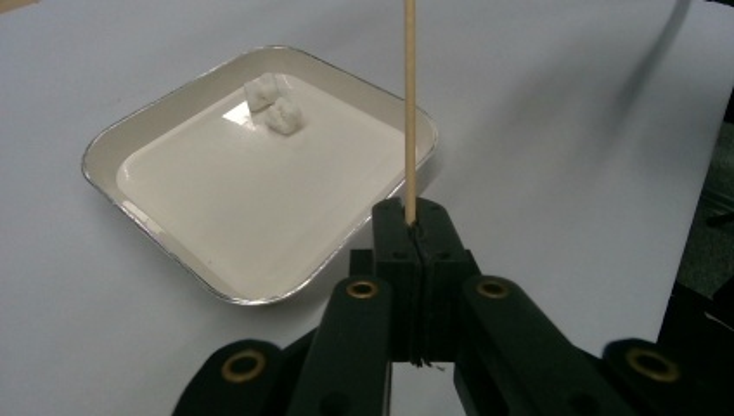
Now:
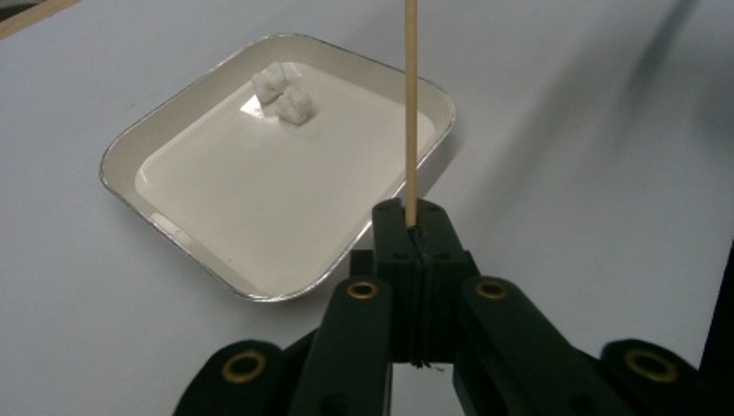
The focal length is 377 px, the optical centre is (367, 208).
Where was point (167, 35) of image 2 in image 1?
[159, 35]
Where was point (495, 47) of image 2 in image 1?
[478, 79]
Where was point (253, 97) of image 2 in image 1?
[242, 105]
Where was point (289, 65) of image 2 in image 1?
[282, 76]
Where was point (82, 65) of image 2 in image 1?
[67, 55]
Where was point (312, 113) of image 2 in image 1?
[301, 125]
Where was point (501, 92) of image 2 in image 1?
[480, 121]
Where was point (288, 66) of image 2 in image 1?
[280, 78]
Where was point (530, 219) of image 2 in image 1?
[502, 241]
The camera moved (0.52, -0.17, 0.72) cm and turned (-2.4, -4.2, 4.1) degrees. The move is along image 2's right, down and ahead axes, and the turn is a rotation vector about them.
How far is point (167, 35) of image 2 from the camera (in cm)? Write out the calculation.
Same point in image 1: (159, 35)
Lens distortion: small
With the camera's turn undone = (159, 35) rotated by (2.4, 4.2, -4.1) degrees = (178, 37)
Disparity in x = 178 - 167 = 11 px
Pixels from centre = 178 - 367 = -189 px
Depth = (focal length * move right - pixels from centre * move ahead) / disparity = (377 * 0.52 - (-189) * 0.72) / 11 = (196.04 - (-136.08)) / 11 = 332.12 / 11 = 30.2 cm
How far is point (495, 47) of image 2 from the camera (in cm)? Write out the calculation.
Same point in image 1: (478, 79)
Lens distortion: small
With the camera's turn undone = (478, 79) rotated by (2.4, 4.2, -4.1) degrees = (500, 49)
Disparity in x = 500 - 495 = 5 px, too small to triangulate
Depth: about 25.6 cm
